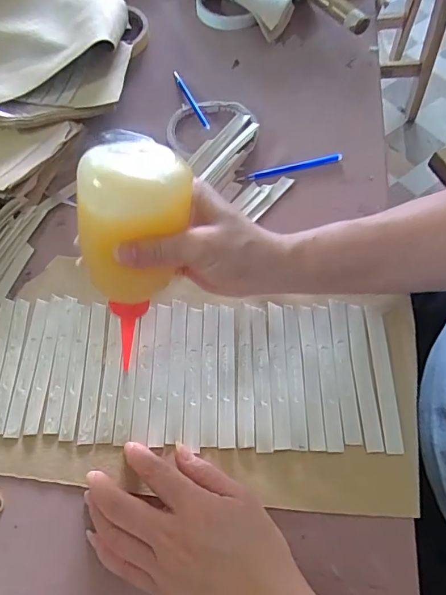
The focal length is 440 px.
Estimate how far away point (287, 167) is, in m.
0.43
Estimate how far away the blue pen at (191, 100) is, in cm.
47.9
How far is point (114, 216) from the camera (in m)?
0.27
